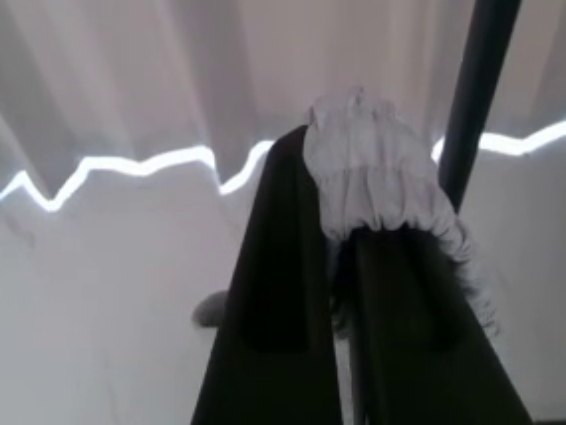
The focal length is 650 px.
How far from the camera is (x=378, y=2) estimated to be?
1068mm

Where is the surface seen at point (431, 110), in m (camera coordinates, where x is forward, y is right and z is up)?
(1.233, 0.284, 0.197)

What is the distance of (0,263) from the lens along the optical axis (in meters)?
1.27

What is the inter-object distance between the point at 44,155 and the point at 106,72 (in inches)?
9.62

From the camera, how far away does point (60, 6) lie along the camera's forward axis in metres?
1.06

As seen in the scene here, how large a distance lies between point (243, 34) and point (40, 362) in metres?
0.69

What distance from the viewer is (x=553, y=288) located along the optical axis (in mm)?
1170

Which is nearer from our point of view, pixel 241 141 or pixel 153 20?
pixel 153 20

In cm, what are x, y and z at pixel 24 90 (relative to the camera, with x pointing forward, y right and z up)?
(119.4, -49.0, 23.1)

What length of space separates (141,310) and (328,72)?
1.851 feet

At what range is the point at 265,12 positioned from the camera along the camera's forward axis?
1.10 m

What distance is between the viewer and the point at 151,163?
138.0cm

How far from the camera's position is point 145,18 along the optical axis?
1.08 meters

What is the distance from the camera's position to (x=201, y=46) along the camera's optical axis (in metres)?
1.12

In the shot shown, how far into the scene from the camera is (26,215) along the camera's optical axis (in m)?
1.33

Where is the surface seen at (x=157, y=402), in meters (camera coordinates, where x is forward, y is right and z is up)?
(1.105, -0.212, -0.319)

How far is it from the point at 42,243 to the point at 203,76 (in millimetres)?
479

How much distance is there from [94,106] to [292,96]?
398 mm

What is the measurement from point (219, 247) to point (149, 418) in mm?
338

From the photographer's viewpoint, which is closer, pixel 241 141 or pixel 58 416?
pixel 58 416
